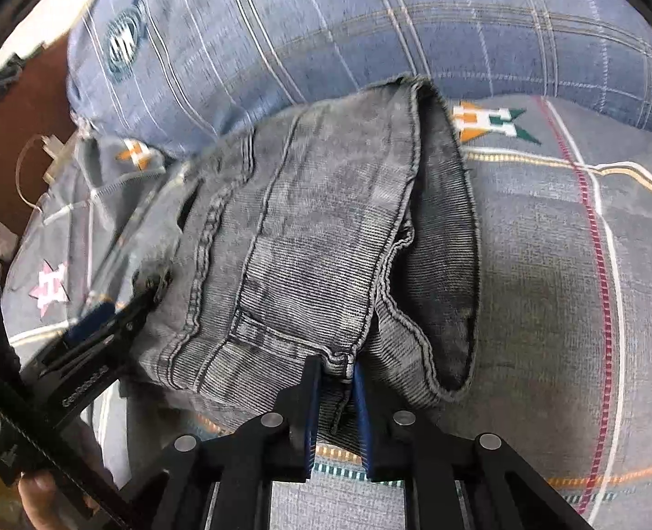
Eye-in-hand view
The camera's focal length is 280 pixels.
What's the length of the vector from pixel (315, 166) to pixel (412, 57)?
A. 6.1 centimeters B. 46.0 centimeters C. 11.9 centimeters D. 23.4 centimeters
D. 23.4 centimeters

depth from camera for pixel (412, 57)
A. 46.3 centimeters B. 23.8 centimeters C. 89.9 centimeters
B. 23.8 centimeters

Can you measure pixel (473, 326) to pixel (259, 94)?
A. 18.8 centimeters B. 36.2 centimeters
B. 36.2 centimeters

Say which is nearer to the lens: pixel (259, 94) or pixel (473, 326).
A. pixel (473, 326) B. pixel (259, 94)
A. pixel (473, 326)

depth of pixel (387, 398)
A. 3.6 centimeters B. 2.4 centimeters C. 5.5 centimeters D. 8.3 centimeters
D. 8.3 centimeters

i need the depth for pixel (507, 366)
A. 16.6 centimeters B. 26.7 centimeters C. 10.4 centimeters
C. 10.4 centimeters

